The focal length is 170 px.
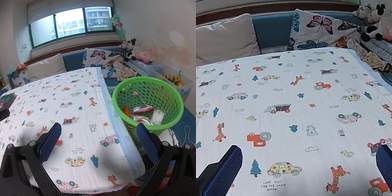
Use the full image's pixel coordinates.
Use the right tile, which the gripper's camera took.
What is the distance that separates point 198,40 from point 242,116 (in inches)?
38.87

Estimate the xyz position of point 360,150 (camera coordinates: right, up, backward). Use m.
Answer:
(0.115, -0.091, -0.263)

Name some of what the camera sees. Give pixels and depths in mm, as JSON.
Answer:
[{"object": "cartoon-print tablecloth", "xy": [281, 91], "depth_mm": 414}]

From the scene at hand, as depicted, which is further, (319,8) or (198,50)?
(319,8)

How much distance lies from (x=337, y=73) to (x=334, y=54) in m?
0.15

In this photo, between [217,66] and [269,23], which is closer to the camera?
[217,66]

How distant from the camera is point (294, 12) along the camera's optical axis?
1207mm

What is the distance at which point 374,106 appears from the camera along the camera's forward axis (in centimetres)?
35.7

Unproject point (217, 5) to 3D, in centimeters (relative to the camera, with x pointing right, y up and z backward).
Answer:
(-90.1, 105.4, -155.3)

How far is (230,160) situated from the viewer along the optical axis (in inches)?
3.74

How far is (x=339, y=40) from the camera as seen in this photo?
1217mm

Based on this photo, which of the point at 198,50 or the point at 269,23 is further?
the point at 269,23

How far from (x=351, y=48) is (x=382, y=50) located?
26.7 centimetres

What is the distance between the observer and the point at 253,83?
452mm

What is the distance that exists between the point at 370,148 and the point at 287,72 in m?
0.32

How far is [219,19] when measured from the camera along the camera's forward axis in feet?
4.37

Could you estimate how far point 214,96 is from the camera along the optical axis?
1.334 feet

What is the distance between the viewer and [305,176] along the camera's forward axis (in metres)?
0.23
